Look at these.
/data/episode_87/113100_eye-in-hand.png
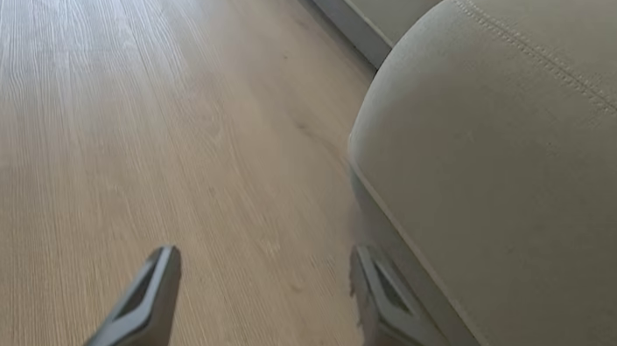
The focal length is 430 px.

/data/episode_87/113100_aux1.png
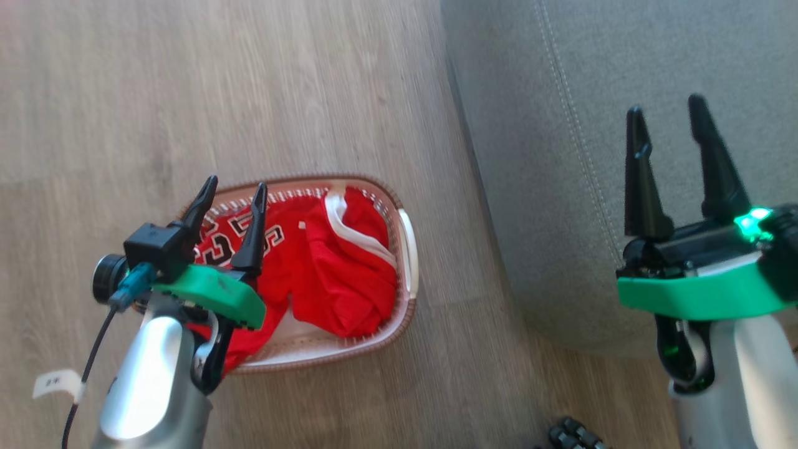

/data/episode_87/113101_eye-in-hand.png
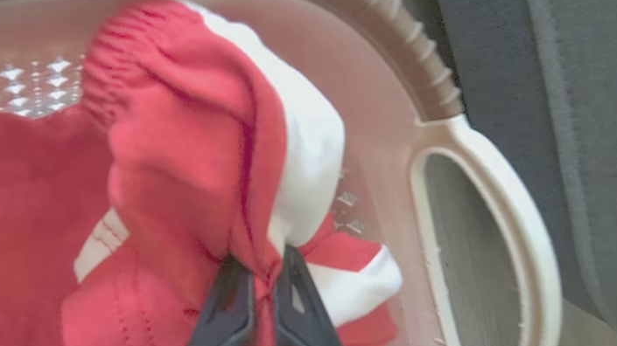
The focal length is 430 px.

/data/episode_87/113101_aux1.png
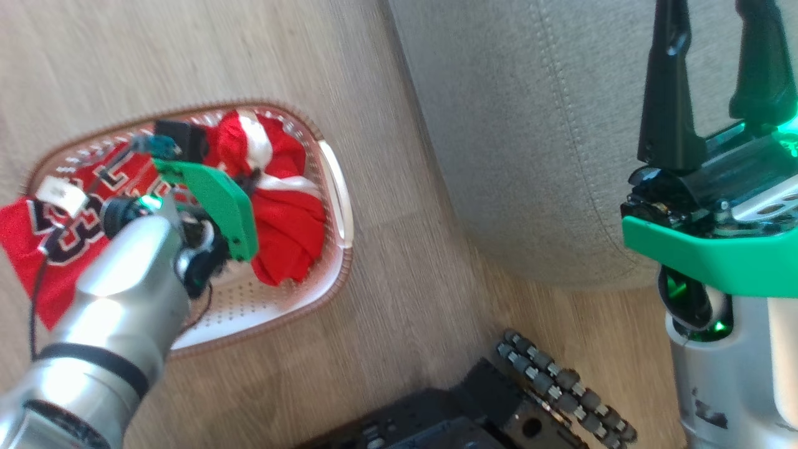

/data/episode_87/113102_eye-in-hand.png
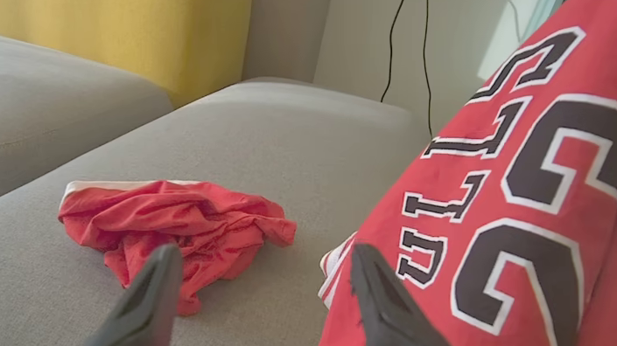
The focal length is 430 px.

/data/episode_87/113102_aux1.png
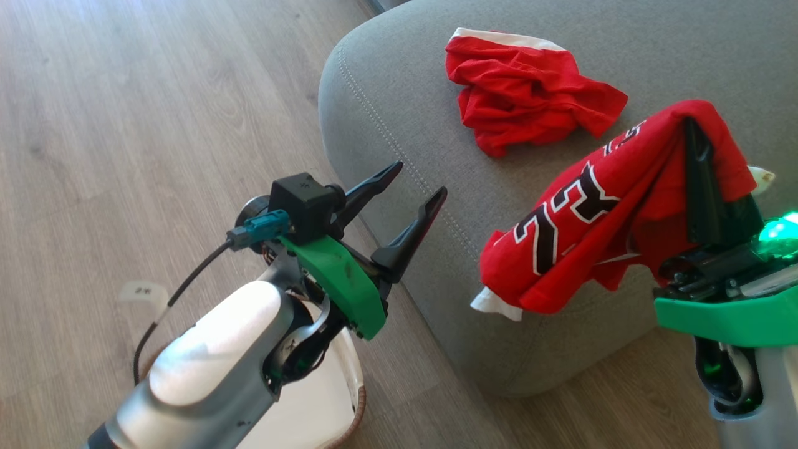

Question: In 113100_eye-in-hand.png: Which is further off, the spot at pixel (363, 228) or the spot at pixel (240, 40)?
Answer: spot at pixel (240, 40)

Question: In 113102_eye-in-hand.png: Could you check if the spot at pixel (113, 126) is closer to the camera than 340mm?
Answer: No.

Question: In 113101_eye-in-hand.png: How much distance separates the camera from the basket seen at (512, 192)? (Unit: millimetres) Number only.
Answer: 125

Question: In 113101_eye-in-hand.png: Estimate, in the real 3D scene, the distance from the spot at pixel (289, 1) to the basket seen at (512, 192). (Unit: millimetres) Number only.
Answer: 80

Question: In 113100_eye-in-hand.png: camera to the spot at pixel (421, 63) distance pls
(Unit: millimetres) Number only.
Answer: 456

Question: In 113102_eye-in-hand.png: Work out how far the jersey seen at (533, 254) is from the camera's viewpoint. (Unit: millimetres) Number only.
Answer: 140

